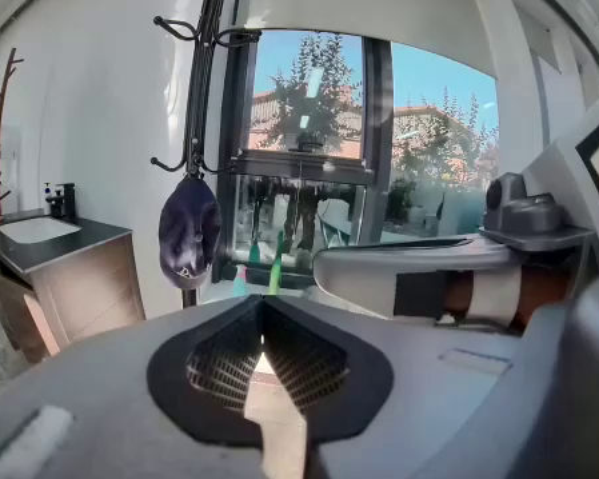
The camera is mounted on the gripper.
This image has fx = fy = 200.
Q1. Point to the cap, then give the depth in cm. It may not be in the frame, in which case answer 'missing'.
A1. (187, 235), 32.8 cm

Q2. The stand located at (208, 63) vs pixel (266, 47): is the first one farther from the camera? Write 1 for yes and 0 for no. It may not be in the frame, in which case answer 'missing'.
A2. 0

